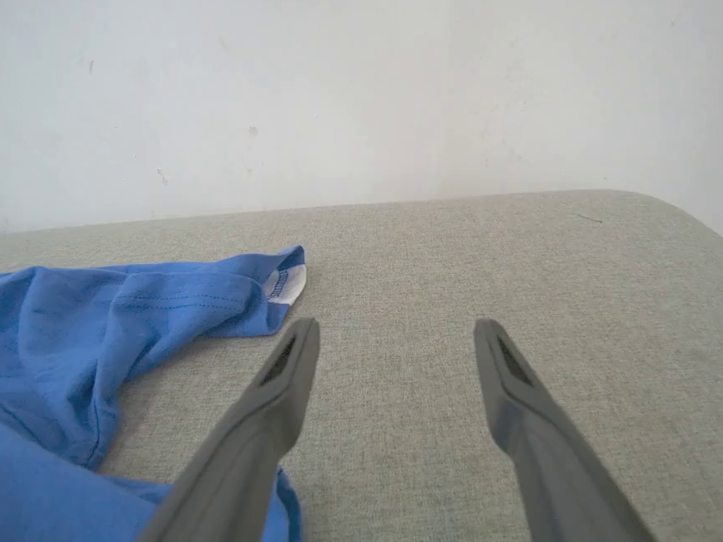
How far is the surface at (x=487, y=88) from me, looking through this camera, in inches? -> 17.4 inches
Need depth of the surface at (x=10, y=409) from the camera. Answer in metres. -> 0.179 metres
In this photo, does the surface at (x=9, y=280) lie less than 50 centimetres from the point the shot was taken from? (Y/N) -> Y
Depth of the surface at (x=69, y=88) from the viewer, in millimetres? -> 460 millimetres
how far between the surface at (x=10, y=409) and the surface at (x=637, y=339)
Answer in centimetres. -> 30.3 centimetres
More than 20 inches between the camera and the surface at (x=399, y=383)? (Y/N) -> N
